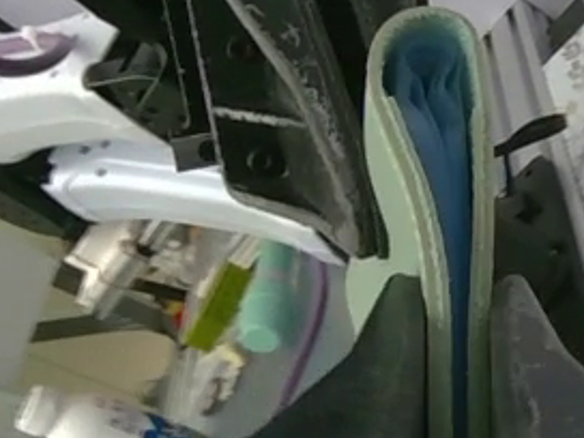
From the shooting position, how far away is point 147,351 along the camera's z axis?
10.284 feet

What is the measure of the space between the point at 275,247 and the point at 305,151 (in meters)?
0.688

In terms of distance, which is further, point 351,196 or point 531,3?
point 531,3

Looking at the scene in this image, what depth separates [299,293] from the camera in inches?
33.97

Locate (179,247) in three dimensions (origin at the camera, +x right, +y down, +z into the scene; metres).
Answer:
(-0.163, 0.043, 1.470)

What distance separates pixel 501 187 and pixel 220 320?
0.446 meters

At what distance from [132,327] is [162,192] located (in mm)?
2621

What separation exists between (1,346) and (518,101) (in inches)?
87.66

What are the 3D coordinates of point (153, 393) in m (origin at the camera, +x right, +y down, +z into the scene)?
(-0.424, 0.557, 3.135)

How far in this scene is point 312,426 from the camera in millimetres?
87

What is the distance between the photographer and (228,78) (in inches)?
8.98

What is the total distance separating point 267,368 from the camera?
858 millimetres

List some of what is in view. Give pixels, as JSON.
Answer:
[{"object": "blue inner panel", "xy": [432, 155]}]

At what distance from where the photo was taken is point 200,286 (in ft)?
3.501

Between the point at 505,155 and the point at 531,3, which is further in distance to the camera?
the point at 531,3

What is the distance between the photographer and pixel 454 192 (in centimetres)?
12.2

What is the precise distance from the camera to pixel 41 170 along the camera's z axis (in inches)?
22.97
